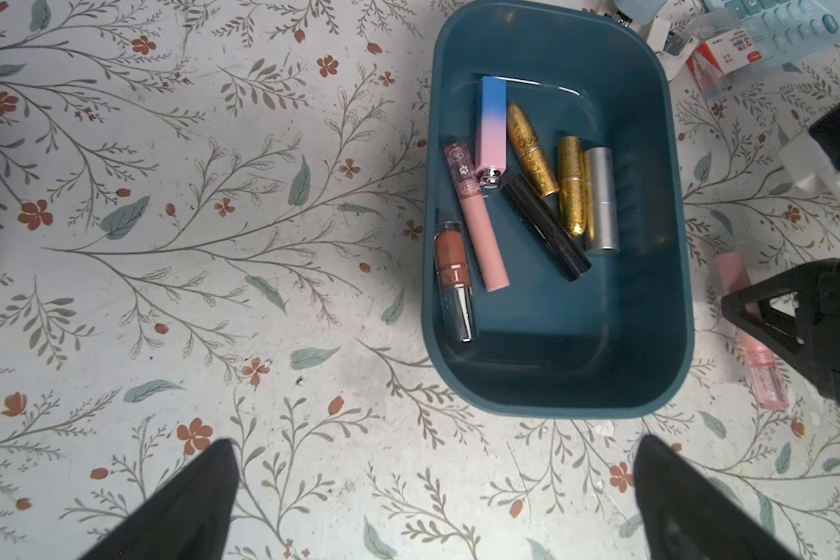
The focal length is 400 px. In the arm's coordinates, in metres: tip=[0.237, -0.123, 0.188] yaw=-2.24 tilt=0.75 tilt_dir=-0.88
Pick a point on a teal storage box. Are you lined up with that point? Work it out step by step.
Teal storage box: pixel (553, 350)
Where the gripper would land, going straight down: (380, 386)
Error right in the picture ≈ 0.121 m
Error up in the picture ≈ 0.021 m
Picture right, in the arm's axes = (cos(yaw), sin(yaw)) = (cos(-2.24), sin(-2.24)) = (-0.620, -0.784)
Picture up, in the arm's axes = (-sin(yaw), cos(yaw)) = (0.784, -0.620)
Move = error right · picture right + error up · picture up = 0.121 · (-0.620, -0.784) + 0.021 · (0.784, -0.620) = (-0.059, -0.108) m
Goal = tip + move = (0.237, -0.123) + (-0.059, -0.108) = (0.178, -0.231) m
Distance to move = √((-0.059)² + (-0.108)²) = 0.123 m
Lined up (within 0.02 m)? 0.123 ≥ 0.02, so no
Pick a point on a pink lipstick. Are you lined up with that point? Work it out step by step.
Pink lipstick: pixel (732, 273)
Where the gripper would land, going straight down: (380, 386)
Error right in the picture ≈ 0.265 m
Error up in the picture ≈ 0.073 m
Picture right, in the arm's axes = (cos(yaw), sin(yaw)) = (cos(-2.24), sin(-2.24)) = (-0.620, -0.784)
Picture up, in the arm's axes = (-sin(yaw), cos(yaw)) = (0.784, -0.620)
Move = error right · picture right + error up · picture up = 0.265 · (-0.620, -0.784) + 0.073 · (0.784, -0.620) = (-0.107, -0.253) m
Goal = tip + move = (0.237, -0.123) + (-0.107, -0.253) = (0.130, -0.376) m
Distance to move = √((-0.107)² + (-0.253)²) = 0.275 m
Lined up (within 0.02 m)? 0.275 ≥ 0.02, so no
